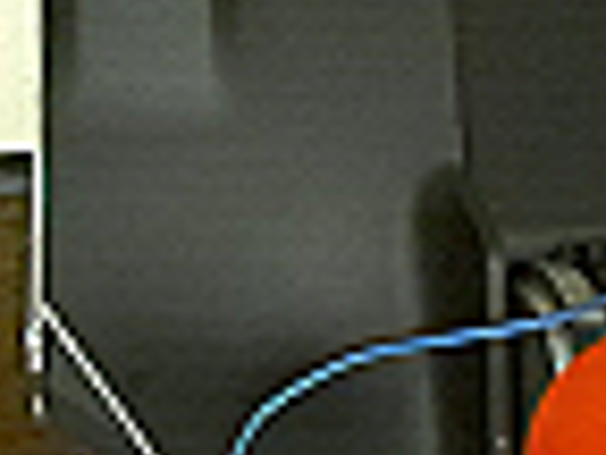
Prompt: Give me the depth of point x=54, y=54. (Unit: millimetres) Tell me briefly.
Response: Roughly 419 mm.

Prompt: Give me the depth of point x=357, y=54. (Unit: millimetres) Tell me briefly.
Response: Roughly 437 mm.

Prompt: Give me the depth of point x=273, y=113. (Unit: millimetres) Tell me briefly.
Response: Roughly 427 mm.

Prompt: Give me the depth of point x=315, y=349. (Unit: millimetres) Tell me briefly.
Response: Roughly 403 mm.

Prompt: Give me the depth of point x=197, y=29. (Unit: millimetres) Tell me briefly.
Response: Roughly 430 mm.

Prompt: Give me the depth of point x=37, y=240. (Unit: millimetres) Tell me briefly.
Response: Roughly 401 mm.

Prompt: Quick one: depth of point x=509, y=273? (Unit: millimetres) Tell me briefly.
Response: Roughly 375 mm from the viewpoint.

